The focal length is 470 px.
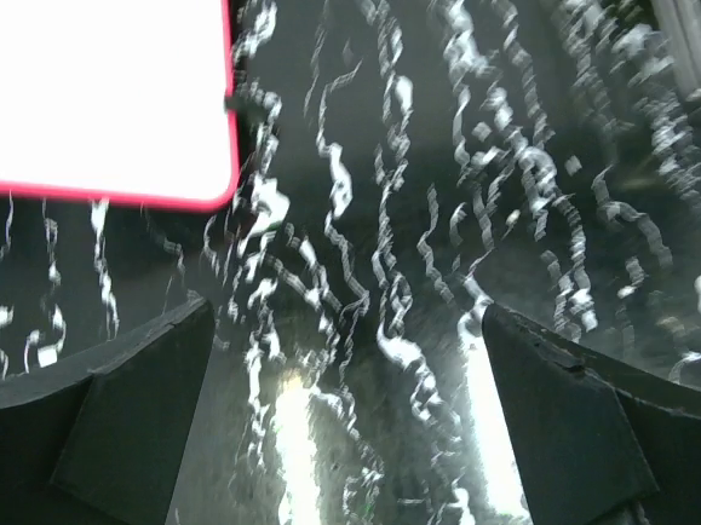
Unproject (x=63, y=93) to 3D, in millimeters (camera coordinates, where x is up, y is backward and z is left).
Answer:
(96, -264, 162)

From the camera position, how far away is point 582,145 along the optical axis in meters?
0.336

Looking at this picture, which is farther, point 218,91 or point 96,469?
point 218,91

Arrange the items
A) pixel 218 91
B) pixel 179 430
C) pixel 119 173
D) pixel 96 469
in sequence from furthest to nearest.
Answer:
pixel 218 91 > pixel 119 173 > pixel 179 430 > pixel 96 469

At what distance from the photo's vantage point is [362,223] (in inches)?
13.17

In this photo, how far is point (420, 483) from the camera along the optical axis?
0.301m

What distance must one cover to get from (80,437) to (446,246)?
27.6cm

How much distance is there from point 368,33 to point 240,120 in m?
0.121

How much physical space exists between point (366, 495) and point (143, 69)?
305 mm

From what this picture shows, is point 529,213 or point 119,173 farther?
point 529,213

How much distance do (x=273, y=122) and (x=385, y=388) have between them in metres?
0.209

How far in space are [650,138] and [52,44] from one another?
395mm

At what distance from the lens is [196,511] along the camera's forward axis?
0.999 feet

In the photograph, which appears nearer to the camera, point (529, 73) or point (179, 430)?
point (179, 430)

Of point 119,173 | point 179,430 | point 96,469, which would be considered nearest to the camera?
point 96,469

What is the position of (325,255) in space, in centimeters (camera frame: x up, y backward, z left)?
(0.5, -33.2, 1.8)

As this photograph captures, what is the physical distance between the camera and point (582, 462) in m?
0.088

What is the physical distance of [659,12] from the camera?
0.353m

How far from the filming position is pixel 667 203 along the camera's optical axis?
0.325 m

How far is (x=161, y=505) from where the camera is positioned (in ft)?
0.370

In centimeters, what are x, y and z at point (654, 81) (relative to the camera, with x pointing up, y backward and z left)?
(13.4, -34.3, -22.6)

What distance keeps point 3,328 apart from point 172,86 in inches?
8.24

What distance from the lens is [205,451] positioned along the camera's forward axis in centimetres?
31.1
